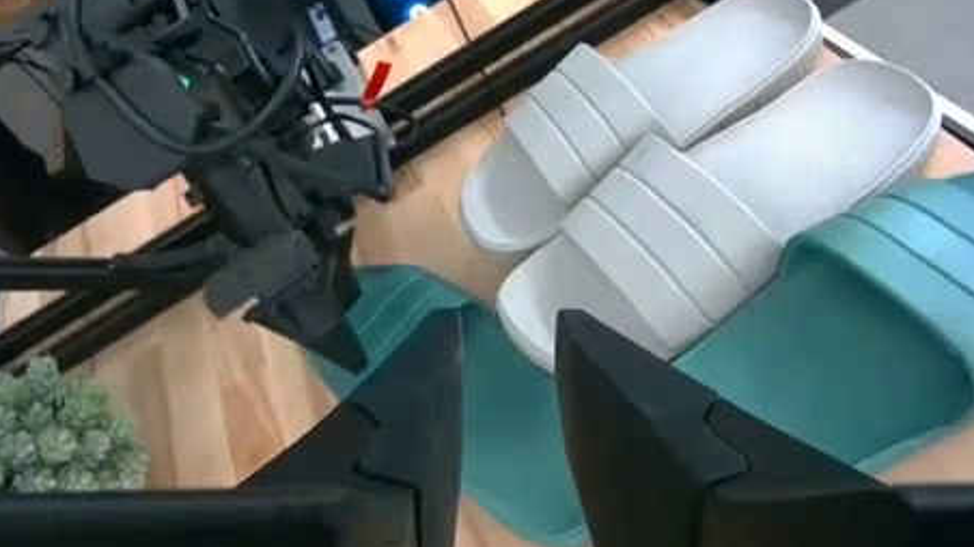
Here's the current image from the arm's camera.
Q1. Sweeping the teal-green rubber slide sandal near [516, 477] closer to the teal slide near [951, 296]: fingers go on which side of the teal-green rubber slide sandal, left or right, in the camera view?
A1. left

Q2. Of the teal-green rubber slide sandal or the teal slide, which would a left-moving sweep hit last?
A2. the teal-green rubber slide sandal

